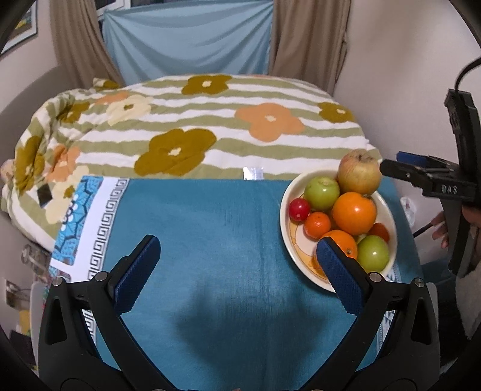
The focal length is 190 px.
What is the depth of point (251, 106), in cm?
79.3
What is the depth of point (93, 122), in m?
0.71
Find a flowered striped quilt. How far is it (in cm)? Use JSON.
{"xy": [195, 135], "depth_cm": 65.1}
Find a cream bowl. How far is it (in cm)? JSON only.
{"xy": [285, 222], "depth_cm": 22.0}
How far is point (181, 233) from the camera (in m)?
0.24
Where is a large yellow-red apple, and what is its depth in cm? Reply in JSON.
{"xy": [359, 173], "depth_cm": 21.2}
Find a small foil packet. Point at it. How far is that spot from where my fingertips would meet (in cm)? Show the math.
Where the fingertips would meet: pixel (238, 232), depth ≈ 13.1 cm
Small foil packet: pixel (253, 173), depth ≈ 56.1 cm
Ahead = object depth − fingertip depth = 56.1 − 13.1 = 43.0 cm
Right of the fingertips ≈ 4.4 cm
Down from the fingertips ≈ -6.9 cm
Total distance = √(ahead² + right² + down²) = √(43.0² + 4.4² + (-6.9)²) = 43.8 cm
